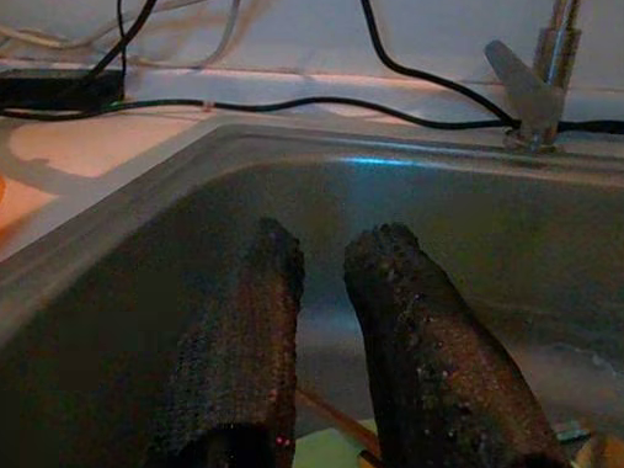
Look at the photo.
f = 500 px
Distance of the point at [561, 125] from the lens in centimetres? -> 39.8
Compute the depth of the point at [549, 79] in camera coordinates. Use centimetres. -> 36.2
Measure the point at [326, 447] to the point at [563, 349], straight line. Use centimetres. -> 20.6
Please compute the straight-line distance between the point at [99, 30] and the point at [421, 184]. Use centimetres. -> 35.1
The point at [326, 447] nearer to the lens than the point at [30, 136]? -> Yes.
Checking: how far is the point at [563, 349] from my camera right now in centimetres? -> 39.5
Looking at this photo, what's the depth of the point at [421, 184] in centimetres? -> 36.6
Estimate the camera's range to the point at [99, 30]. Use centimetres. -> 46.7
